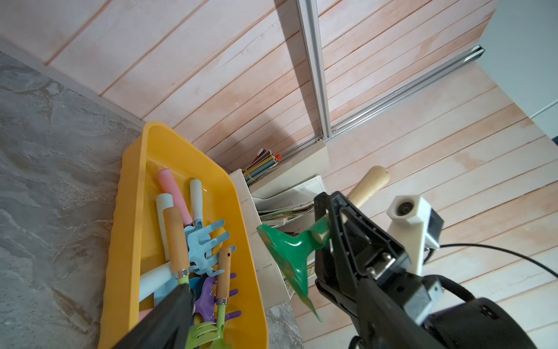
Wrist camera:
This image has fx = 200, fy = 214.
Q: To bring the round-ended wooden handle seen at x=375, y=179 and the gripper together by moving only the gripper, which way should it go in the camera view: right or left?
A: Right.
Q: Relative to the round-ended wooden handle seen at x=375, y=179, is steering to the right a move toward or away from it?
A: Toward.
